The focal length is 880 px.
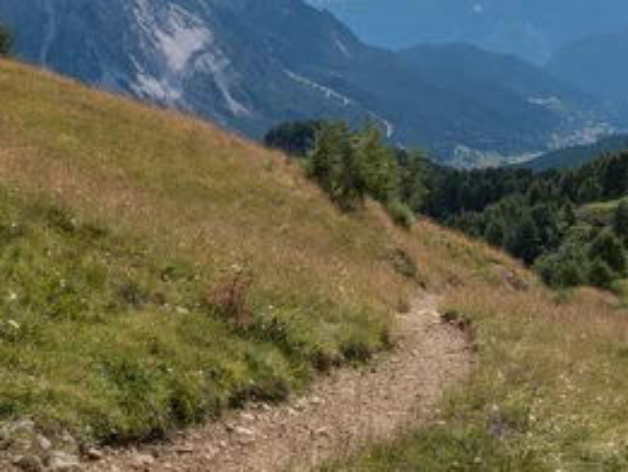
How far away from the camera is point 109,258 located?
51.6 feet

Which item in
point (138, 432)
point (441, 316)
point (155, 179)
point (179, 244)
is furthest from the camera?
point (155, 179)

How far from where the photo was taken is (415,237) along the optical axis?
4150 centimetres

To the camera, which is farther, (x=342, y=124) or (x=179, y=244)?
(x=342, y=124)

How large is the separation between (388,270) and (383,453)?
1805 centimetres

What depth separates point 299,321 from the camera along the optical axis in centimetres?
1658

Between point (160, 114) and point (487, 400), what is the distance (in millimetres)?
27130

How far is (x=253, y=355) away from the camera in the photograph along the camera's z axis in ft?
47.4

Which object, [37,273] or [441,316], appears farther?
[441,316]

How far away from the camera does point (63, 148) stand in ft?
90.8

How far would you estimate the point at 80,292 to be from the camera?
1382cm

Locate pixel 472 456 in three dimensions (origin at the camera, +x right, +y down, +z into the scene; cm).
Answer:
(210, 290, 1219)

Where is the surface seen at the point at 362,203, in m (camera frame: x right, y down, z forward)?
(2.14, -1.51, 39.87)

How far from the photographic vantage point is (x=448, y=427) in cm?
1290

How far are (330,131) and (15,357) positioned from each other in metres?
30.0

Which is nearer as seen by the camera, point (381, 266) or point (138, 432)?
point (138, 432)

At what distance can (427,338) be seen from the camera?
67.9 feet

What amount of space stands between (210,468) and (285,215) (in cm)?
2168

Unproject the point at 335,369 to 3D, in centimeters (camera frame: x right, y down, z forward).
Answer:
(37, 240, 1632)

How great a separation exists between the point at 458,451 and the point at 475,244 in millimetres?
35136

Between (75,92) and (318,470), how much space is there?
29.6 m

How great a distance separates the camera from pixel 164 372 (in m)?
12.6

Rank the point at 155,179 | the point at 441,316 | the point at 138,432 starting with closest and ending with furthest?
the point at 138,432 → the point at 441,316 → the point at 155,179
